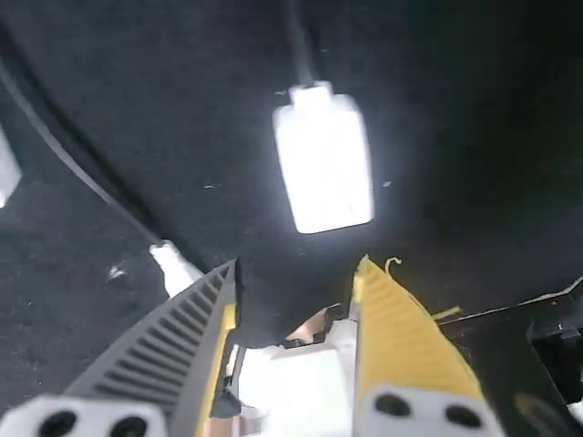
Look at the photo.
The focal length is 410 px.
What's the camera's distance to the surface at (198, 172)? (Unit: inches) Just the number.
6.7

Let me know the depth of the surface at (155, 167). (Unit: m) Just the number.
0.166

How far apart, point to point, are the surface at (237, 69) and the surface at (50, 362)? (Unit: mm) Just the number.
216

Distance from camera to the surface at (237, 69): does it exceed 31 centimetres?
no

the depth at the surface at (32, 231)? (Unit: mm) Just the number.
180

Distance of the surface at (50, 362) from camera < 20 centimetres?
no

